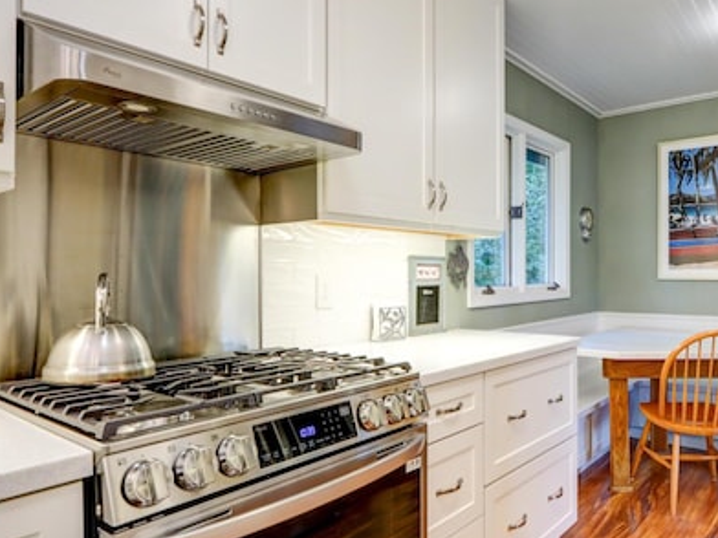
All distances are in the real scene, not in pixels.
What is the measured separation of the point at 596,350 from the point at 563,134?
4.97 feet

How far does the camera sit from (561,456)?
2306mm

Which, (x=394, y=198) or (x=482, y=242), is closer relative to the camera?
(x=394, y=198)

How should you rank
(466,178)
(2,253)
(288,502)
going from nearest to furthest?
(288,502)
(2,253)
(466,178)

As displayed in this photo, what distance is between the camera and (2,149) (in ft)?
3.95

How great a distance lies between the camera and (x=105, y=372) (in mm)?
1426

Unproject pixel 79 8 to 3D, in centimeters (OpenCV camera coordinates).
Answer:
(-56, -54, 127)

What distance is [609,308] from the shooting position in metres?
4.13

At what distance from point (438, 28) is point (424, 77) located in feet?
0.74

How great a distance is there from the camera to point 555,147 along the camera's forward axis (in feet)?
11.9

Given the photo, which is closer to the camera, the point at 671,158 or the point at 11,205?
the point at 11,205

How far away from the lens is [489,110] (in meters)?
2.37

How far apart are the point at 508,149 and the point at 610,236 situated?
1398 mm

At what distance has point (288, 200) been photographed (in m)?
1.85

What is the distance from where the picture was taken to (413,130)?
78.9 inches

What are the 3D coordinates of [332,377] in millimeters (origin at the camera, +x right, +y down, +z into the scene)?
(-57, 257, 1383)

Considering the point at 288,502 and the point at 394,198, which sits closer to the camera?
the point at 288,502

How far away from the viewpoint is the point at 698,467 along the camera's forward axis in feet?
10.6

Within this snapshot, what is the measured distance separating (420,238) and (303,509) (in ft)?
4.95

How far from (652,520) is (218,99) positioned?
2.63m

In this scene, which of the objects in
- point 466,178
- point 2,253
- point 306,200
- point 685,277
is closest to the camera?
point 2,253

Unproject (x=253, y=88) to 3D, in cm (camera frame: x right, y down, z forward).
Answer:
(-27, -47, 156)

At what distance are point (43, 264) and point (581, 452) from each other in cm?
283
